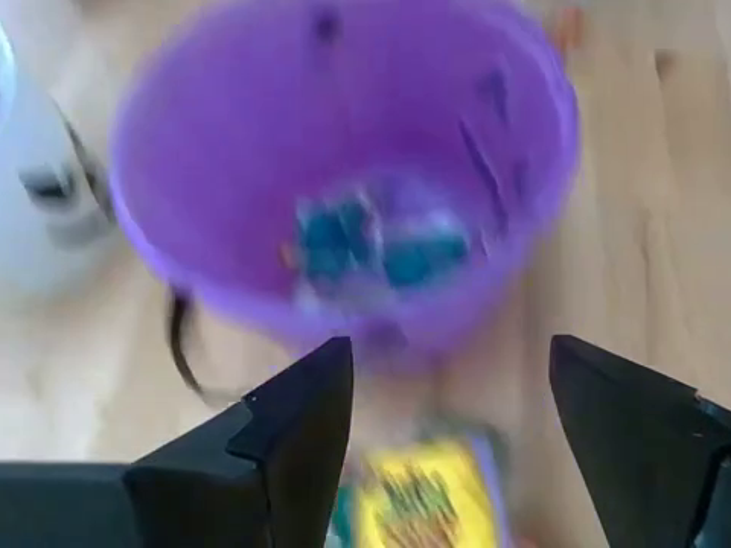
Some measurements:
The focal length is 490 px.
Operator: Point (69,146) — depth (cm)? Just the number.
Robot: 30.8
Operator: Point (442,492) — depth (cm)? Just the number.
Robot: 23.2
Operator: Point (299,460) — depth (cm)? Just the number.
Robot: 7.2
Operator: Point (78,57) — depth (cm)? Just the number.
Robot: 43.0
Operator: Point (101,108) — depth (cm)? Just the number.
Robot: 40.1
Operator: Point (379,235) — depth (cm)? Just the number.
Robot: 30.4
